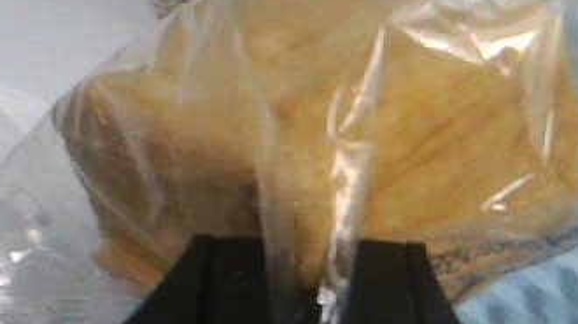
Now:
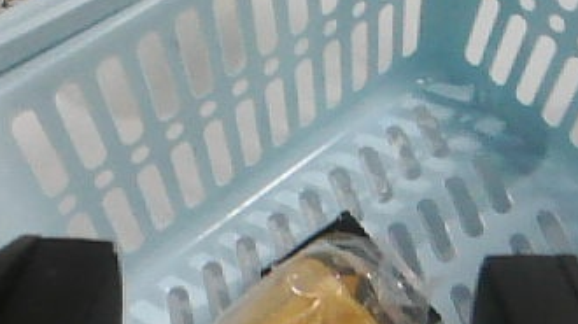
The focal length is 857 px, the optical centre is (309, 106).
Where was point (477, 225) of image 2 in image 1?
out of view
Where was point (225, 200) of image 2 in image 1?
hidden
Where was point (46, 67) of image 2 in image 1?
hidden
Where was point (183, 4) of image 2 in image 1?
hidden
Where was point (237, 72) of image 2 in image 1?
hidden
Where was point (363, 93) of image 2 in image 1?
out of view
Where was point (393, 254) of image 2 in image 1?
out of view
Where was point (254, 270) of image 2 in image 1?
out of view
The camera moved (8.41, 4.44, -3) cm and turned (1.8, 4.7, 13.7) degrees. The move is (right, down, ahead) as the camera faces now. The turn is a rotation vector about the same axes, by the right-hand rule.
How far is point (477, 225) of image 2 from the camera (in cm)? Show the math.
Match in image 1: out of view, so can't triangulate
Depth ≈ 45.6 cm
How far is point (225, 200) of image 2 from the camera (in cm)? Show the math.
Match in image 1: hidden, so can't triangulate
Depth ≈ 45.7 cm
